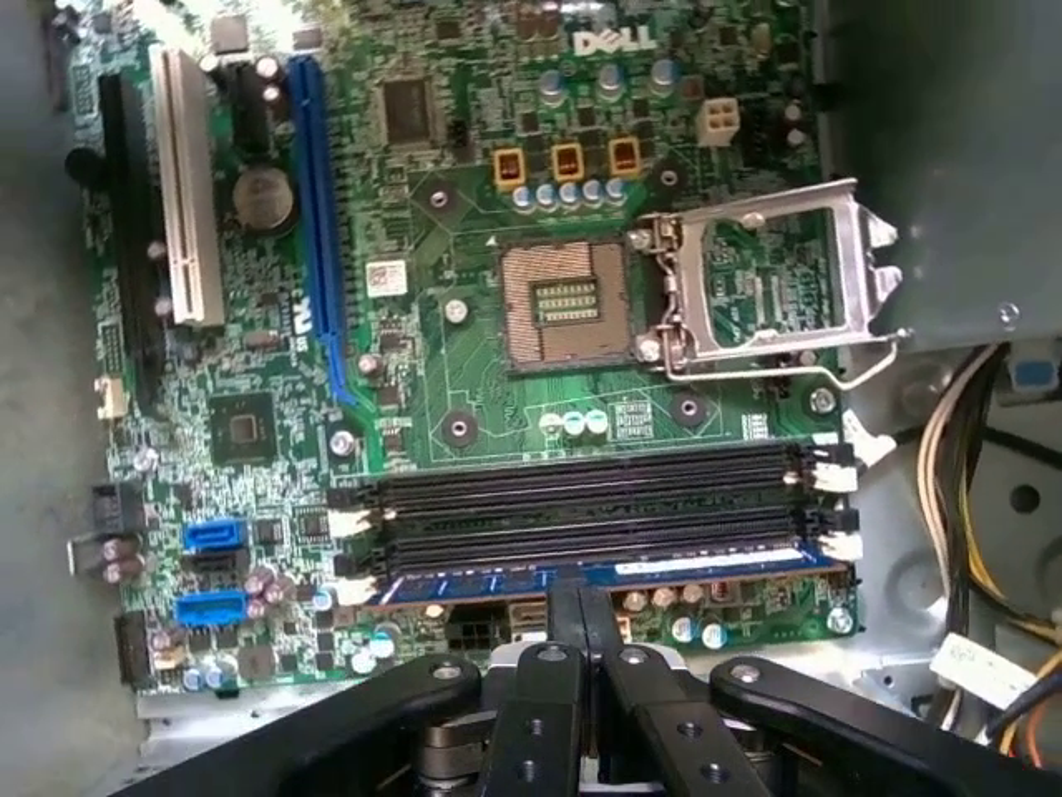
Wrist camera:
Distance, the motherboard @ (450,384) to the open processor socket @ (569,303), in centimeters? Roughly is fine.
approx 5cm
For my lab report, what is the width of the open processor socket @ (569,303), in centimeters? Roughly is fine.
Approximately 4cm.
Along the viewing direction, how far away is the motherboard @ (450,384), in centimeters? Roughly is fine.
The motherboard @ (450,384) sits about 22cm away.
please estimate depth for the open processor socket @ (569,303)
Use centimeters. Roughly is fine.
Roughly 21cm from the viewpoint.
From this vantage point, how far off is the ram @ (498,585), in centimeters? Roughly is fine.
The ram @ (498,585) sits about 20cm away.
